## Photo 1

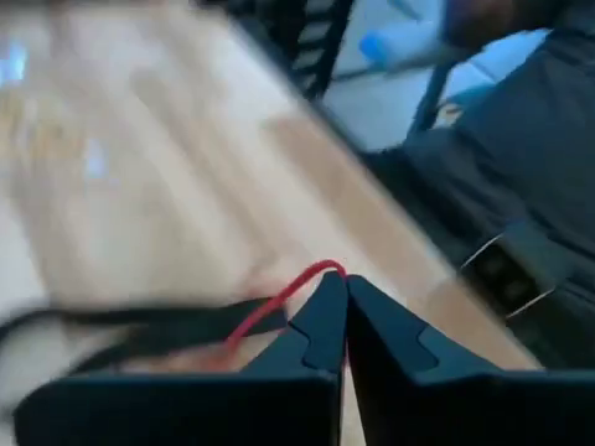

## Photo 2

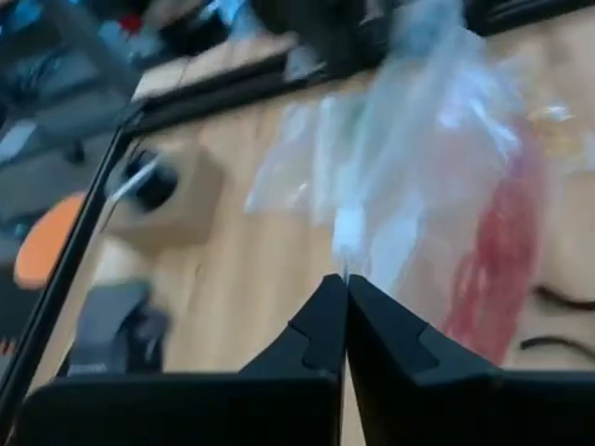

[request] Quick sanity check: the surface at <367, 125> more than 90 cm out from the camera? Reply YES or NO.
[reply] NO.
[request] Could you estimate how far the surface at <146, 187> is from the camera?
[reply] Approx. 41.8 cm.
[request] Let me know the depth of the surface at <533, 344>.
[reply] Approx. 26.4 cm.
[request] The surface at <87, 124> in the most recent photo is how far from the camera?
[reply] Approx. 176.0 cm.
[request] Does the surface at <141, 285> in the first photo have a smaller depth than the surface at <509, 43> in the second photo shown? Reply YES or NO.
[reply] YES.
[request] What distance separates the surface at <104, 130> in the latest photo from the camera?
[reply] Approx. 166.6 cm.
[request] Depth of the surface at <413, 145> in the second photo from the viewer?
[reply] Approx. 38.5 cm.
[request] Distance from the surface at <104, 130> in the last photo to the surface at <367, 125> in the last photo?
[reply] Approx. 154.1 cm.
